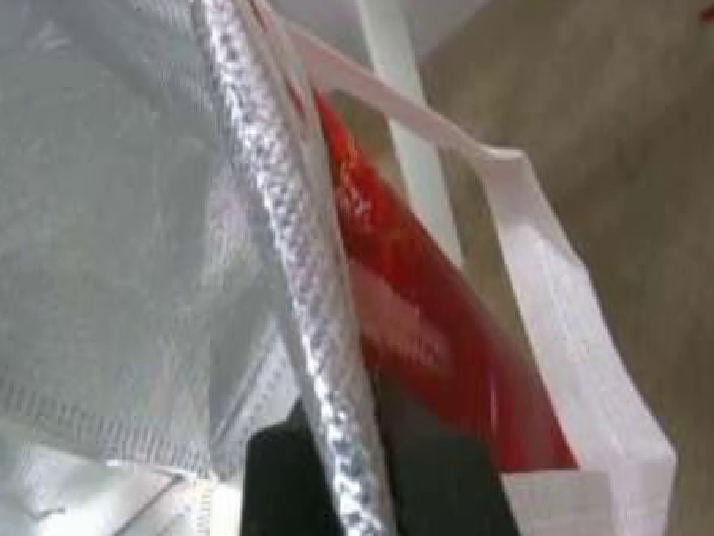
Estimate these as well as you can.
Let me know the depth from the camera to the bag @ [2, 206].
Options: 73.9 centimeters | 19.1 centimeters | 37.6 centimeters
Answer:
19.1 centimeters
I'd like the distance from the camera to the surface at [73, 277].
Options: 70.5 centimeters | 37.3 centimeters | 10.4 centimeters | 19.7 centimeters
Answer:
19.7 centimeters
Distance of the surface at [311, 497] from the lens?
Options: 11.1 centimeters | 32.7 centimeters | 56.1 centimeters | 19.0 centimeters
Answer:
11.1 centimeters
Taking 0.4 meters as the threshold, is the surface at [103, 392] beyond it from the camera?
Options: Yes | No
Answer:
No
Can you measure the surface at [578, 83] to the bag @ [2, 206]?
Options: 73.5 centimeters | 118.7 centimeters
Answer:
118.7 centimeters
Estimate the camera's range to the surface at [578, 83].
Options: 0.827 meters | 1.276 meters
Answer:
1.276 meters
